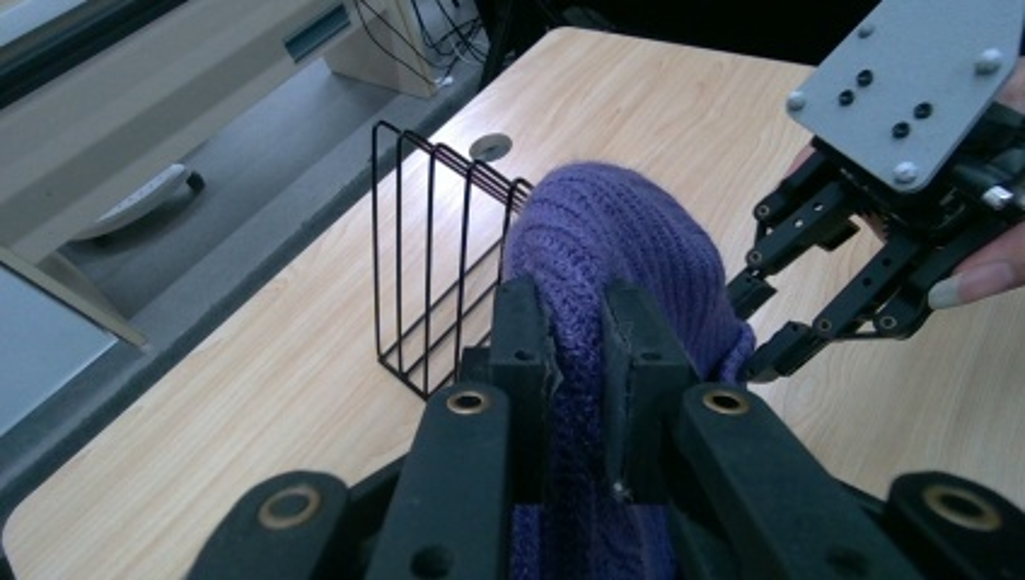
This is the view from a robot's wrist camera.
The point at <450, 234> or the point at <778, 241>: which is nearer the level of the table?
It's the point at <450, 234>.

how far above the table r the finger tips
I'd estimate 10.3 inches.

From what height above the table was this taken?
The camera is at 14.0 inches.

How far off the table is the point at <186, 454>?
Its height is 0.0 inches.

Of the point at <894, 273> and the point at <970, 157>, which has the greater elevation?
The point at <970, 157> is higher.

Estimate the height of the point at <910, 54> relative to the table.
It's 9.7 inches up.

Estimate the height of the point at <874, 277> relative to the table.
It's 6.7 inches up.

